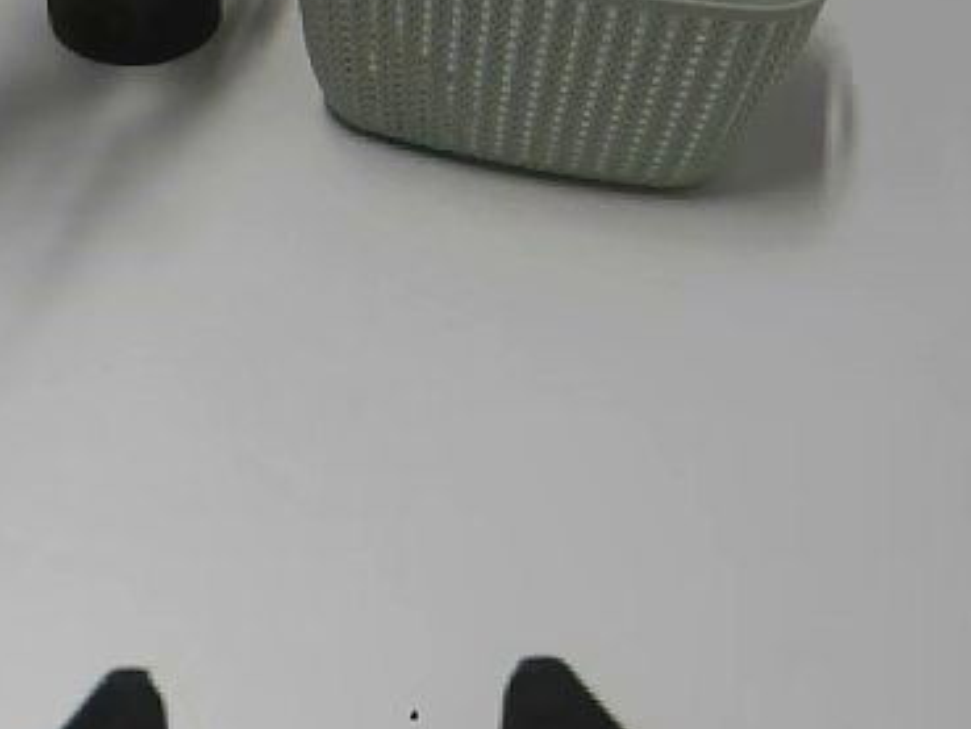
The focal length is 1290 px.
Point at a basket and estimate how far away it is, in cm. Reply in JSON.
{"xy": [606, 48], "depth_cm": 45.3}
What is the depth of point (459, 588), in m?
0.393
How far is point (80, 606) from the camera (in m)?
0.385
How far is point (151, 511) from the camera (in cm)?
40.7
